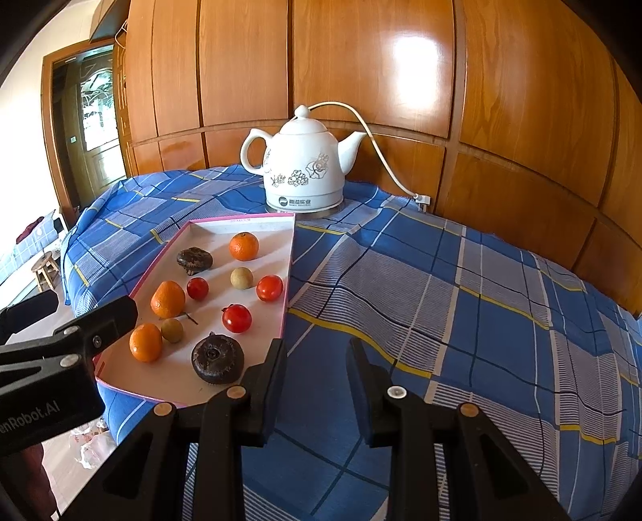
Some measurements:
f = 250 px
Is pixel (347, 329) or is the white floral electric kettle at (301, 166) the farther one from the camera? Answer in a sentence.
Of pixel (347, 329) and the white floral electric kettle at (301, 166), the more distant from the viewpoint is the white floral electric kettle at (301, 166).
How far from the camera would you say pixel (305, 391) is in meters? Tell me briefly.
Along the camera's viewing axis, pixel (305, 391) is 0.186 m out.
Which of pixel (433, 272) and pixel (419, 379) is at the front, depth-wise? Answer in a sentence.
When pixel (433, 272) and pixel (419, 379) are compared by distance to the camera, the closer is pixel (419, 379).
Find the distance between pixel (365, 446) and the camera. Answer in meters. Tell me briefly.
Looking through the camera, pixel (365, 446) is about 0.148 m away.
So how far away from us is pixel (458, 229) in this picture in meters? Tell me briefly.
The camera sees pixel (458, 229) at a depth of 0.416 m.
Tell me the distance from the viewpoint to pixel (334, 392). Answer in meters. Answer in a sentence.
From where the picture was taken, pixel (334, 392) is about 0.184 m away.
